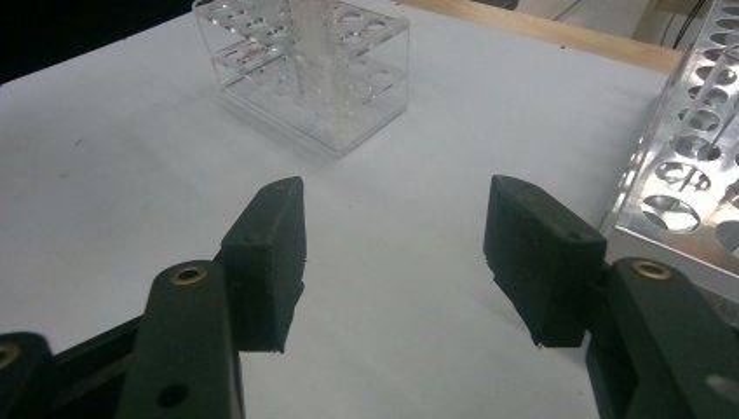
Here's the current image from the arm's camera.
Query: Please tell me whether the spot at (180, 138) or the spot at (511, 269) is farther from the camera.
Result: the spot at (180, 138)
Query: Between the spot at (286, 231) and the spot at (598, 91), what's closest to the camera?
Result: the spot at (286, 231)
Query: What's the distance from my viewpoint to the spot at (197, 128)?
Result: about 31.0 cm
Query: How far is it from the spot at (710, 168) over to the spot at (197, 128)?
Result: about 32.4 cm
